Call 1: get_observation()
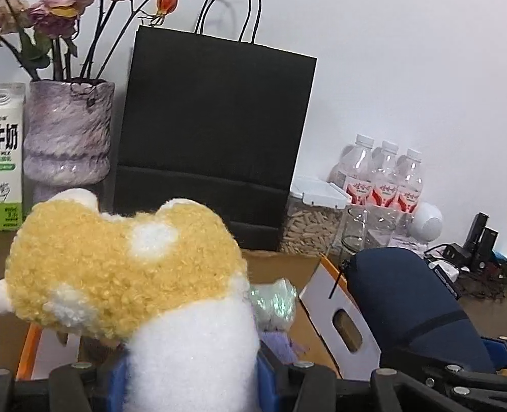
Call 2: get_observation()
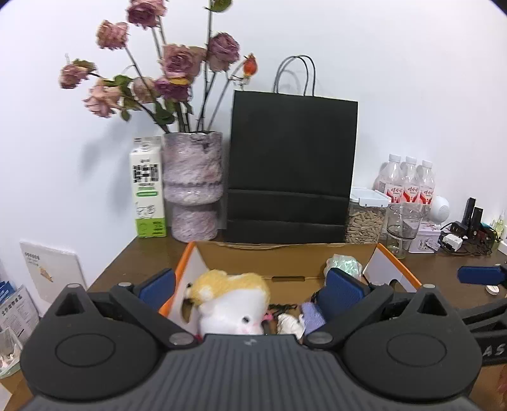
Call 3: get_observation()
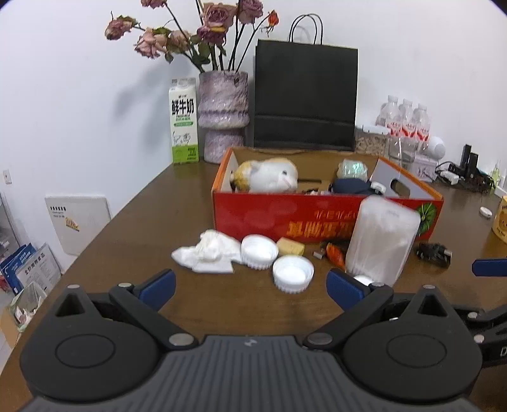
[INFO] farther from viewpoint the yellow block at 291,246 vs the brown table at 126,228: The brown table.
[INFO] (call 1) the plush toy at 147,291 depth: 0.122 m.
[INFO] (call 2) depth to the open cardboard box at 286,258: 0.387 m.
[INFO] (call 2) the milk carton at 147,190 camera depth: 0.494 m.
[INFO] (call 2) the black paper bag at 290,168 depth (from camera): 0.459 m.
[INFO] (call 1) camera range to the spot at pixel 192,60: 0.489 m.
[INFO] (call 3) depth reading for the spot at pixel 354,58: 0.446 m.
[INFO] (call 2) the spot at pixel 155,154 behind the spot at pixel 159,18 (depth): 0.216 m.
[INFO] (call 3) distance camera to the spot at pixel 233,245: 0.266 m.
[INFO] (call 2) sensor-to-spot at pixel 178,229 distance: 0.514 m.
